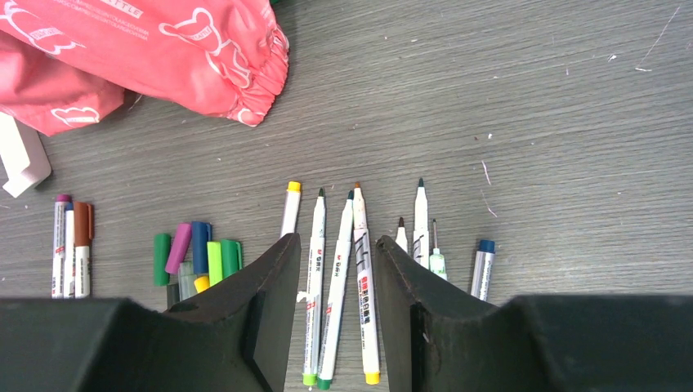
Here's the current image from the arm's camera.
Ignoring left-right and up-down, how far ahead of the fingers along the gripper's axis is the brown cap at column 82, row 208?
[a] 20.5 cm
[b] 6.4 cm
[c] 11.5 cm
[c]

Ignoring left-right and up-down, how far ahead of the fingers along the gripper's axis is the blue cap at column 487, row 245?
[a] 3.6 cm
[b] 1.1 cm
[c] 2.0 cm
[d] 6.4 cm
[a]

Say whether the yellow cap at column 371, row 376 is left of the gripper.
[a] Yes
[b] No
[b]

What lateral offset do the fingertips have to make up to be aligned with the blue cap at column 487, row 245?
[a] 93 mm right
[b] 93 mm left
[a]

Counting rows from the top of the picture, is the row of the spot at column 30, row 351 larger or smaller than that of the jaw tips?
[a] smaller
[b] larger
[b]

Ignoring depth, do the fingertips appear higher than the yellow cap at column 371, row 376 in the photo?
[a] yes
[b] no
[a]

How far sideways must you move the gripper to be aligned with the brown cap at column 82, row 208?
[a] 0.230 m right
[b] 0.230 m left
[b]

